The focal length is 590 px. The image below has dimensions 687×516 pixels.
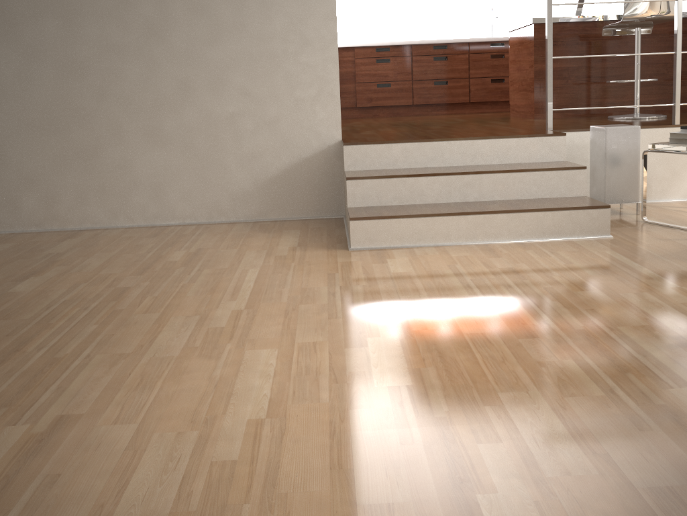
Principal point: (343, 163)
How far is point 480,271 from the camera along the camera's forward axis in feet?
7.53

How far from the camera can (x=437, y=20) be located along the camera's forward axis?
687 cm

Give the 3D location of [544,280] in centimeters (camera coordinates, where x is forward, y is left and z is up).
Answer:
(215, -74, -43)

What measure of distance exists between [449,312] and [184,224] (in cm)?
198

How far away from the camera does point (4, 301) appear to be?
7.13 ft

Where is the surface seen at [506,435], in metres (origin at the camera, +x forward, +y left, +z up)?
(1.20, -0.33, -0.55)

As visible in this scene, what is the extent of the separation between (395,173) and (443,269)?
73 cm

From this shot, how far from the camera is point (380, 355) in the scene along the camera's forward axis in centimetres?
159

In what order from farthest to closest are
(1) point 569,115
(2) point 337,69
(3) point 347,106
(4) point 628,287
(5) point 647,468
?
1. (3) point 347,106
2. (1) point 569,115
3. (2) point 337,69
4. (4) point 628,287
5. (5) point 647,468

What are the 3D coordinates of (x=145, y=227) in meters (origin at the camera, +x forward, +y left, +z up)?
(3.37, 1.13, -0.36)

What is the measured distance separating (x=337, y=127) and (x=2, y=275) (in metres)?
1.80

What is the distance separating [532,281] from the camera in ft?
7.05

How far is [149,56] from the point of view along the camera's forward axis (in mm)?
3294

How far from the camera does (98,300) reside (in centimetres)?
214

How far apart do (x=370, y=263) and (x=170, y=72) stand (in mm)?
1661

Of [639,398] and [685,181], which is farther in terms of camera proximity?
[685,181]

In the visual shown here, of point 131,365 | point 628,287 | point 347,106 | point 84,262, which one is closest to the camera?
point 131,365

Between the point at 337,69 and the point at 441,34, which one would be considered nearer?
the point at 337,69

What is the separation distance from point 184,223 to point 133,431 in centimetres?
219

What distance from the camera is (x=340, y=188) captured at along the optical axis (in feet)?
11.2

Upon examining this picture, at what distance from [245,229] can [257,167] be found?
38 centimetres

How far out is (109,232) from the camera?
3271 mm

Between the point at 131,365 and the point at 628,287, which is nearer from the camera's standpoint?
the point at 131,365
